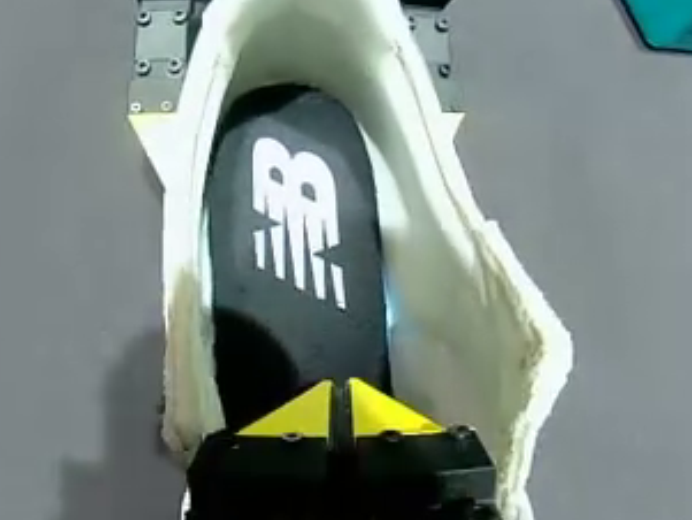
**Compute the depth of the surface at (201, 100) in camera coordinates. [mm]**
Approximately 107mm.

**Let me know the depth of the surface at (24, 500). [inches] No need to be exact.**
Approximately 6in.

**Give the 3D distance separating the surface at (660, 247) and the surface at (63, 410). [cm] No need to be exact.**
Approximately 31cm.

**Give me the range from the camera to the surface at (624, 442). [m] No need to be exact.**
Approximately 0.21m.

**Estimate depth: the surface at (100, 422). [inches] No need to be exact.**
Approximately 7in.

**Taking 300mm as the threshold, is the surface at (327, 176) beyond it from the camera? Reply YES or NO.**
NO.

